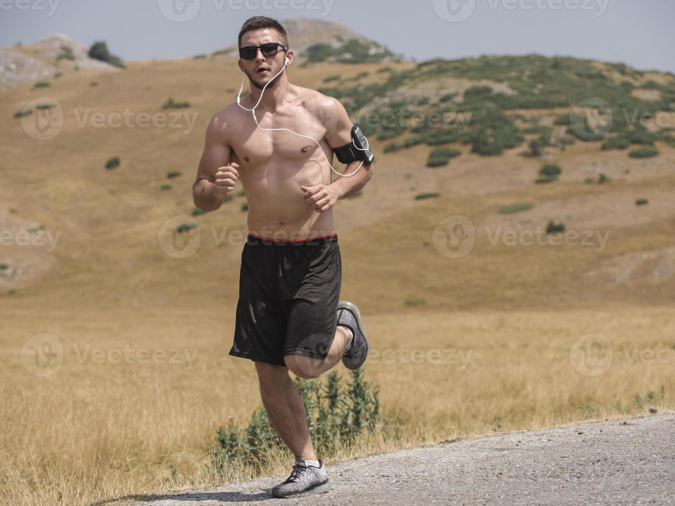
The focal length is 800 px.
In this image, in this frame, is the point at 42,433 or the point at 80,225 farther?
the point at 80,225

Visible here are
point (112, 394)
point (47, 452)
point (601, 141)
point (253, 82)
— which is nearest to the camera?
point (253, 82)

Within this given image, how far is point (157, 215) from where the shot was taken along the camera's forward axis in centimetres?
5583

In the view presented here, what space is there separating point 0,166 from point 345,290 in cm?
4105

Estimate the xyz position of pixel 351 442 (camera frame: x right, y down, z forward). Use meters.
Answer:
(0.13, 1.77, 7.42)

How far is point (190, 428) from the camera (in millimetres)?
8945

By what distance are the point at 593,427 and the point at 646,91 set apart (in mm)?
80210

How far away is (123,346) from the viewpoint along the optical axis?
2206cm

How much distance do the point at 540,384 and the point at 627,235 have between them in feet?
104

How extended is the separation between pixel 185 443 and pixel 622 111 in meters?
65.4

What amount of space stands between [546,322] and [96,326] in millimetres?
15666

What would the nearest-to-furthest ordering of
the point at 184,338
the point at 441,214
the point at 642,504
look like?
the point at 642,504 < the point at 184,338 < the point at 441,214

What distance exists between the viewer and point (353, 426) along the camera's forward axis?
306 inches

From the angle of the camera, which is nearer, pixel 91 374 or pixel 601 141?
pixel 91 374

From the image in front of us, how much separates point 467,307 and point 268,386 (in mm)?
31509

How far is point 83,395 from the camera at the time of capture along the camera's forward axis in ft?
33.6

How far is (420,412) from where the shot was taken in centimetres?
980

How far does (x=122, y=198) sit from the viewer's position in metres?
60.5

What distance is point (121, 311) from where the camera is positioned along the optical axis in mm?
37374

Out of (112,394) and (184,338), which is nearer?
(112,394)

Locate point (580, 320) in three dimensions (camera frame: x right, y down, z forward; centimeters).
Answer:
(828, 230, 2700)

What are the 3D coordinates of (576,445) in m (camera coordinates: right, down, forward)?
(1.67, 1.35, 5.55)

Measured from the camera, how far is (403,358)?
62.1 feet
